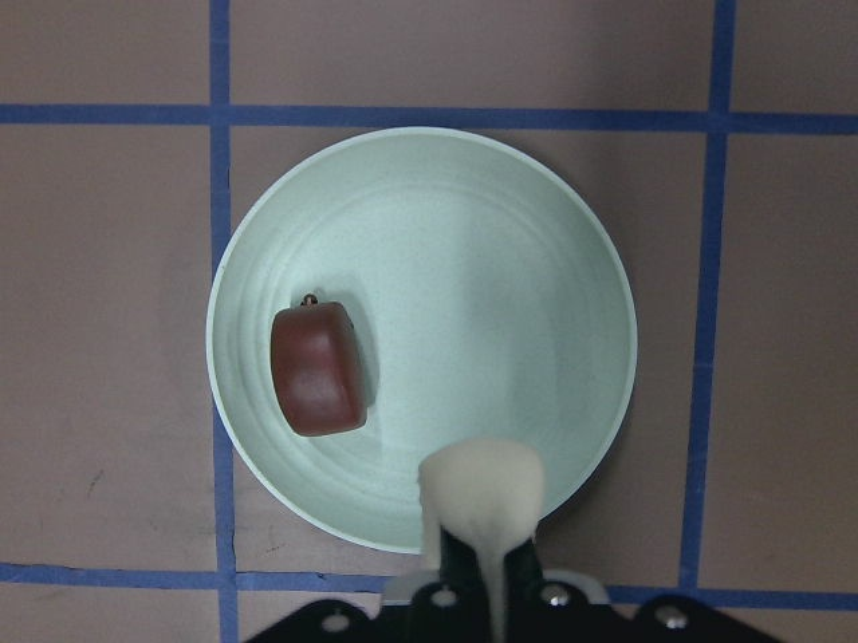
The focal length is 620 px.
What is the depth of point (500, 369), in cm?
30.7
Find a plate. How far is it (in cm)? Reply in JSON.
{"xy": [475, 273], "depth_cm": 30.2}
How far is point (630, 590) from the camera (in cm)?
32.0
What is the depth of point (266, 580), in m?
0.326
